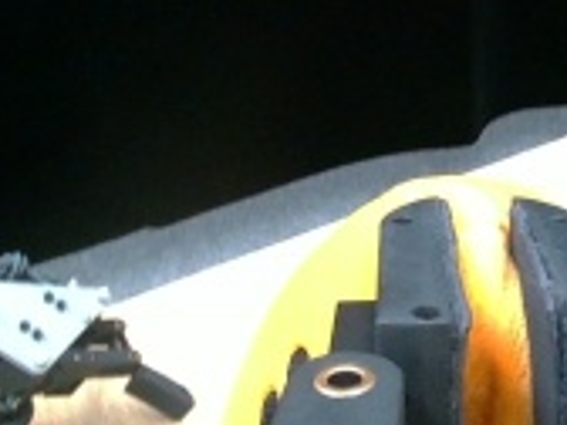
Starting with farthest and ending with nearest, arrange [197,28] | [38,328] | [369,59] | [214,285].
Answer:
[369,59], [197,28], [214,285], [38,328]

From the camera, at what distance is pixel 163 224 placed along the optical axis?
143.1 centimetres

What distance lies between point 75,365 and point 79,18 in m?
0.825

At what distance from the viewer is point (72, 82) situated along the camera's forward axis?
46.77 inches

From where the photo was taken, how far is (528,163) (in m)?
0.626

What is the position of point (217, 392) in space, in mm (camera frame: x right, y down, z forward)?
(-39, 114, 478)

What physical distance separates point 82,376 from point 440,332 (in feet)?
1.289

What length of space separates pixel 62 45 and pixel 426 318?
1159 mm

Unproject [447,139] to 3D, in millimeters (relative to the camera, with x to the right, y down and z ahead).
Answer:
(348, -154, 1520)

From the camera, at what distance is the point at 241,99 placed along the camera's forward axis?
4.269 feet

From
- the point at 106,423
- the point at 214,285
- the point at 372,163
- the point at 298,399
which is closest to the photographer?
the point at 298,399

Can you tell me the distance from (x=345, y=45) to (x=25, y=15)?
1.698ft

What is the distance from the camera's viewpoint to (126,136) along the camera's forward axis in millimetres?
1260

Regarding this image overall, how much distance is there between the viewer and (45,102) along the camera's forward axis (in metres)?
1.190

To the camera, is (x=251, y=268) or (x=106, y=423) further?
(x=251, y=268)

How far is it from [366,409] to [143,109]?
1.221 meters

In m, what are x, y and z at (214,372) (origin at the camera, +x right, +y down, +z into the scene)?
(-0.042, 0.104, 0.493)

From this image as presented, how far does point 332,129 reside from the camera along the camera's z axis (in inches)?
55.17

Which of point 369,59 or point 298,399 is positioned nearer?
point 298,399

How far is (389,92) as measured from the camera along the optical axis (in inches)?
55.47

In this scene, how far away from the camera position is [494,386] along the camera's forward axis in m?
0.087

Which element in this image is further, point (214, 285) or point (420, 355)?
point (214, 285)

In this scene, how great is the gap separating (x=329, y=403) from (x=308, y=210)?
1.422m
